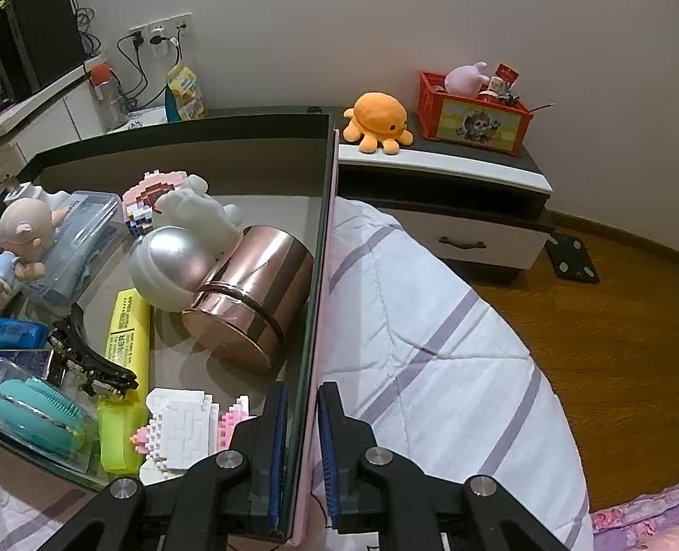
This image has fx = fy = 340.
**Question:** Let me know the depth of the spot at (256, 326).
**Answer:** 13.2 cm

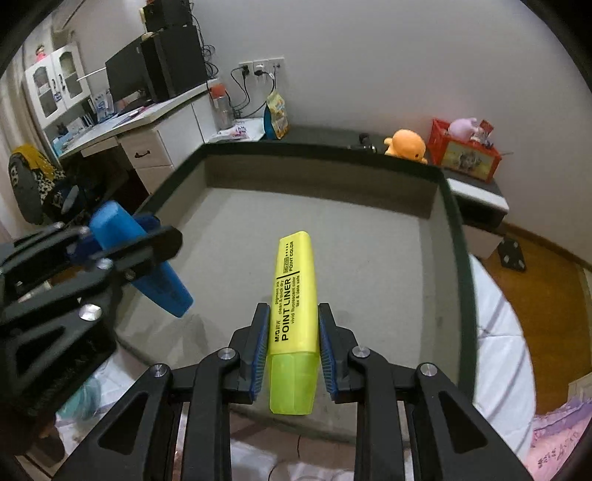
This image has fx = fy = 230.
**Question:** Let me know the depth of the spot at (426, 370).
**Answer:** 6.0 cm

